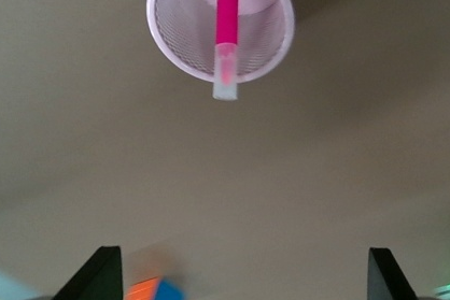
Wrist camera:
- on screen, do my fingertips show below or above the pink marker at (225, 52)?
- below
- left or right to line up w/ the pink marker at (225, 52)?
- left
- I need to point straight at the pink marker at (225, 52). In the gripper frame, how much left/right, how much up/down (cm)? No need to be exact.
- left 2 cm, up 8 cm
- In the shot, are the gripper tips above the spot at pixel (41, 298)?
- yes
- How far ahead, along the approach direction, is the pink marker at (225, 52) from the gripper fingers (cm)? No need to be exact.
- 10 cm
